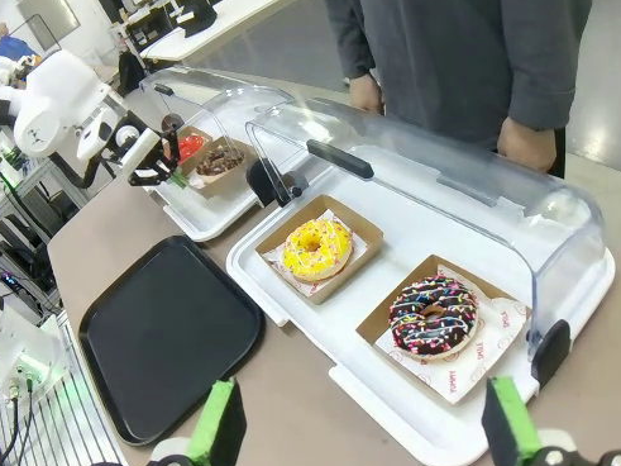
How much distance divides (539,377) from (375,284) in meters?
0.23

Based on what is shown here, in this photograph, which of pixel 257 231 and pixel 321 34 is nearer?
pixel 257 231

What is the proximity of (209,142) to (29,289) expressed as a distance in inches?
69.00

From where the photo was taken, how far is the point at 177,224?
0.79 metres

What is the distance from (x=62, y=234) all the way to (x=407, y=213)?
34.45 inches

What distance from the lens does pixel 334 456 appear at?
426 millimetres

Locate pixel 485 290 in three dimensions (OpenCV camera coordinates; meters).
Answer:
(0.186, 0.061, 0.461)

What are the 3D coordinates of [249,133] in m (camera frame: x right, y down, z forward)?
(-0.083, -0.135, 0.609)

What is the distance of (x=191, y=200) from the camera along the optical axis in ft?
2.76

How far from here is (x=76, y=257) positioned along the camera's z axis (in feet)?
3.04

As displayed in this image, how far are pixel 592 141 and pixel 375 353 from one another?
171.2 centimetres

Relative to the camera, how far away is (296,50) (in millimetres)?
3276

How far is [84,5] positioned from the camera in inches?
186.38

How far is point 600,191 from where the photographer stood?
1.46m

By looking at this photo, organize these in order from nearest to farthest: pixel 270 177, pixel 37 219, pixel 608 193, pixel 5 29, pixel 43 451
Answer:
1. pixel 270 177
2. pixel 43 451
3. pixel 608 193
4. pixel 37 219
5. pixel 5 29

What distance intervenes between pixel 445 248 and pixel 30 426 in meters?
0.92

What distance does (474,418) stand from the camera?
39.0 cm

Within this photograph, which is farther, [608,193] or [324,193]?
[608,193]

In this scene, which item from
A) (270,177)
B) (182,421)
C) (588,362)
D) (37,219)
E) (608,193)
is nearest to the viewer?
(588,362)

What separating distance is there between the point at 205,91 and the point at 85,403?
637mm

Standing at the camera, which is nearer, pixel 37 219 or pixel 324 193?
pixel 324 193

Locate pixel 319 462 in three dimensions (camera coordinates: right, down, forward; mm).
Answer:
(6, 234, 428)

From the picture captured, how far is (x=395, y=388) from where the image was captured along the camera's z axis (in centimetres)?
44.4
